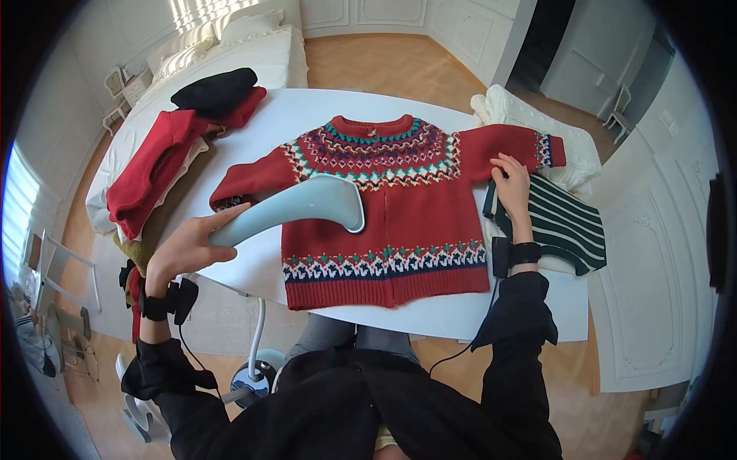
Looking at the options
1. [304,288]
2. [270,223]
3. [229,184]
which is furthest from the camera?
[229,184]

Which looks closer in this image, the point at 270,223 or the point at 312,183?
the point at 270,223

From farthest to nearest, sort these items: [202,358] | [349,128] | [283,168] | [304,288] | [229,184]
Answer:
1. [202,358]
2. [349,128]
3. [283,168]
4. [229,184]
5. [304,288]

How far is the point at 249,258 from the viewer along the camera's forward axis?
1.242 ft

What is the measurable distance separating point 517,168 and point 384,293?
13.40 inches

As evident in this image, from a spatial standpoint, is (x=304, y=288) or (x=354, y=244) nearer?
(x=304, y=288)

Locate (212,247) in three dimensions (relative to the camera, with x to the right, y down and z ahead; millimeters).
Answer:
(-192, 18, 250)

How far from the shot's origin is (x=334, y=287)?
0.366 meters

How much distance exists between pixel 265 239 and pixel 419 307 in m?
0.289

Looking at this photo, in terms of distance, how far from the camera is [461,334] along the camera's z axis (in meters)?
0.346

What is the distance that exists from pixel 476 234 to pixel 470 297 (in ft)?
0.383

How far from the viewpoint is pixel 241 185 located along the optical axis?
1.277ft

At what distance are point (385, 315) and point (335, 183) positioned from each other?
23.1cm

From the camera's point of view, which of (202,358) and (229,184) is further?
(202,358)

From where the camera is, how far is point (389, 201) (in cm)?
41.5

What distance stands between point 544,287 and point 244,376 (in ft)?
3.260

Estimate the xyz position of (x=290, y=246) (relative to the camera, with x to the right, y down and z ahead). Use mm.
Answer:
(-131, 22, 391)

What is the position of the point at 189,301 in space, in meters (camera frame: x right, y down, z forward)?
(-0.240, 0.093, 0.246)

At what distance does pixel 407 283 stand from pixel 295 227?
8.44 inches

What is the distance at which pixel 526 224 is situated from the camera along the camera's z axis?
345 mm

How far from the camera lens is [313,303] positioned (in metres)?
0.354

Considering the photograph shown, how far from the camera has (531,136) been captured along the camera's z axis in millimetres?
391

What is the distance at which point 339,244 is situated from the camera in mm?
394
